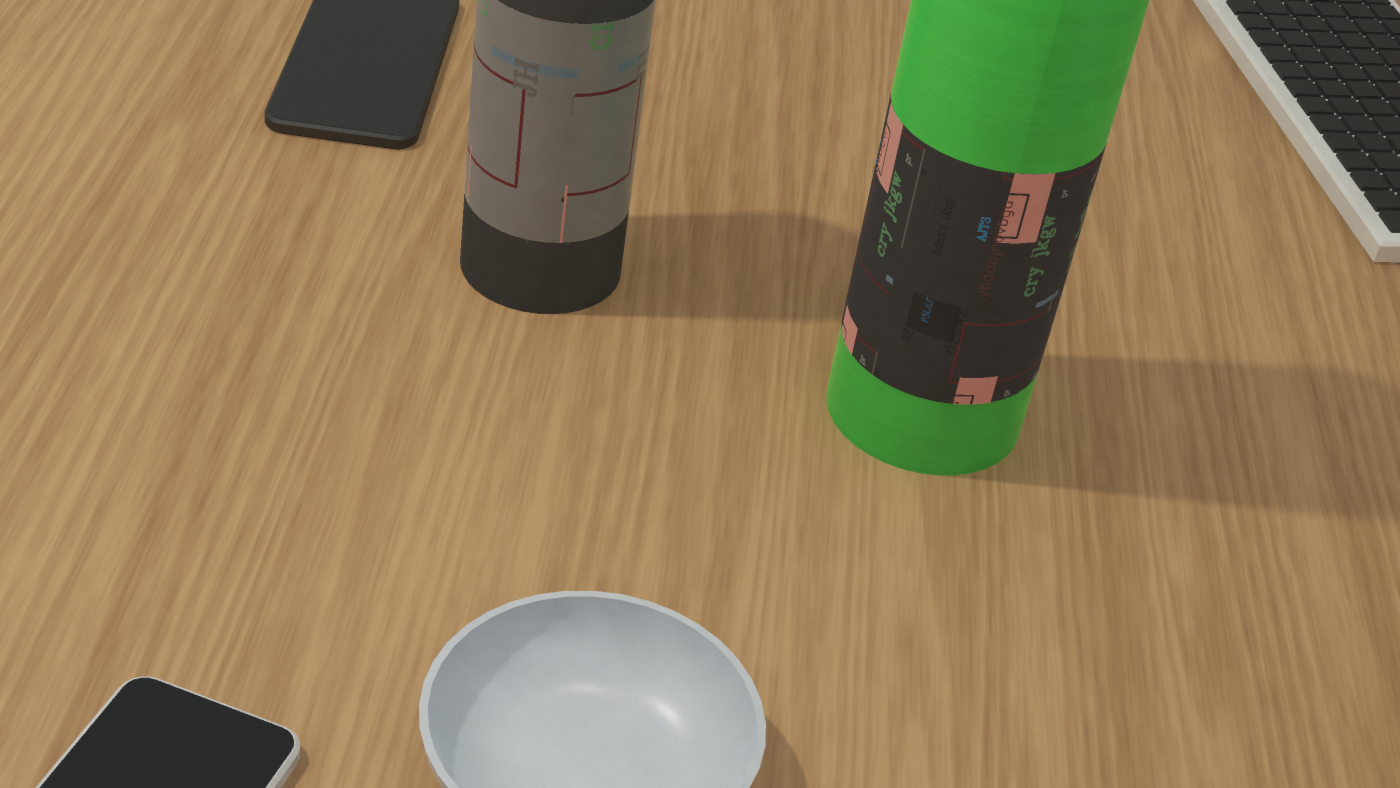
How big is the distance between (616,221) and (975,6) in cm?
23.1

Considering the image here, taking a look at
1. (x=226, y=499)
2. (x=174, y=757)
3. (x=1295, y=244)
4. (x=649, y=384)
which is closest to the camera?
(x=174, y=757)

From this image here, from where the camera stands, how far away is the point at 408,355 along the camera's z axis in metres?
0.882

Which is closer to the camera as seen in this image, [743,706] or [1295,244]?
[743,706]

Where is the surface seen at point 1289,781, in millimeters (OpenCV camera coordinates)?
(221, 145, 753)

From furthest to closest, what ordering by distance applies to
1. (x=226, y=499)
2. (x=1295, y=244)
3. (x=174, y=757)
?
1. (x=1295, y=244)
2. (x=226, y=499)
3. (x=174, y=757)

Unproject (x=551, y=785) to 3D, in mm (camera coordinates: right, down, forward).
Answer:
(-52, 137, 701)

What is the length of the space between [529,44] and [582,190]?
75 millimetres

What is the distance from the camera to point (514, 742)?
71.4cm

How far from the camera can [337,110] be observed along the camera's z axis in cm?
101.4

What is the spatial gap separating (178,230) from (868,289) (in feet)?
1.078

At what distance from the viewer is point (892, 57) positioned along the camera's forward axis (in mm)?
1148

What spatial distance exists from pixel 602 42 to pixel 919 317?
174 millimetres

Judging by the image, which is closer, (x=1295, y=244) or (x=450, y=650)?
(x=450, y=650)

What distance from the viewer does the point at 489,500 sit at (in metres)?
0.817

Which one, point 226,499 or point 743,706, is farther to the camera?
point 226,499

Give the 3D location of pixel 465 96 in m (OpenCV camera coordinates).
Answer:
(-0.123, -0.156, 1.056)

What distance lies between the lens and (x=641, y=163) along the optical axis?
102.7cm

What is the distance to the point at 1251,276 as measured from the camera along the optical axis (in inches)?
40.10

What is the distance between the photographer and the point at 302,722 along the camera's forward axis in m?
0.714

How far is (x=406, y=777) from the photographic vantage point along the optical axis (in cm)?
70.1

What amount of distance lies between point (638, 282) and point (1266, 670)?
0.336m

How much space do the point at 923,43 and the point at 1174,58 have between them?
18.77 inches
